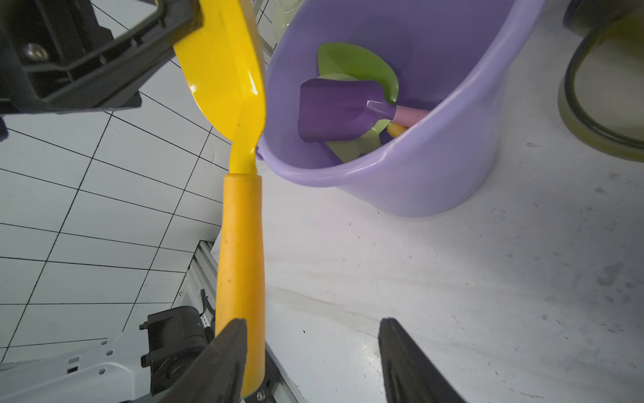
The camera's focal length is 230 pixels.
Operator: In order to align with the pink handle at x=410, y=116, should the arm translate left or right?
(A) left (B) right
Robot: B
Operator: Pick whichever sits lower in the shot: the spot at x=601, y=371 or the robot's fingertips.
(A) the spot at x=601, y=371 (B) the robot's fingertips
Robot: A
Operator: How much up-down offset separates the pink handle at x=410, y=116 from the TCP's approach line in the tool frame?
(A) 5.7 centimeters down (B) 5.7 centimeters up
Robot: B
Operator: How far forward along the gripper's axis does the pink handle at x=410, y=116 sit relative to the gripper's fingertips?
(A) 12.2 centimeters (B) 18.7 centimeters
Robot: B
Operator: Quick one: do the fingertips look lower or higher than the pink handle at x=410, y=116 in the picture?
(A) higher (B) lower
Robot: B
